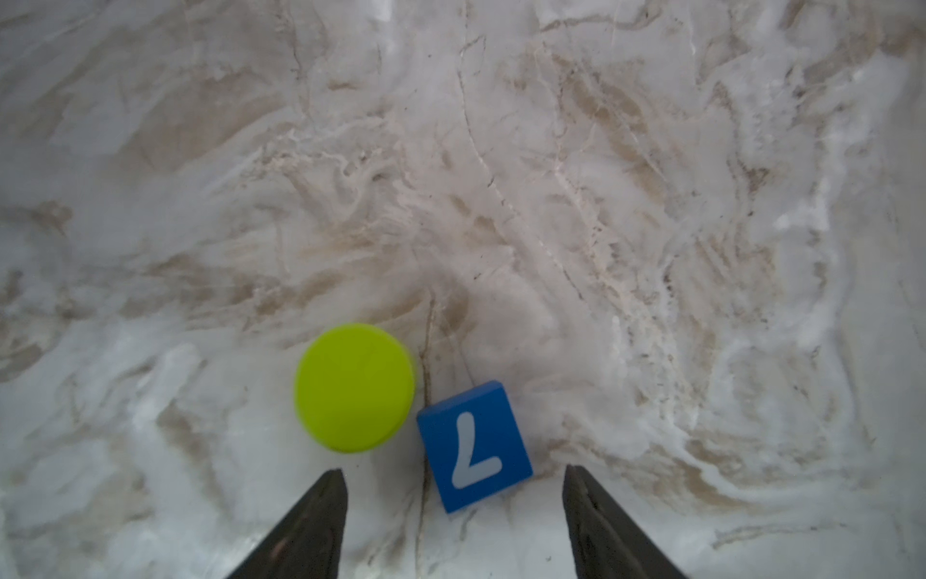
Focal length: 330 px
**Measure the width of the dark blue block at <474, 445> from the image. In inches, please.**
1.2 inches

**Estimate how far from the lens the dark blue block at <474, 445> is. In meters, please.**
0.104 meters

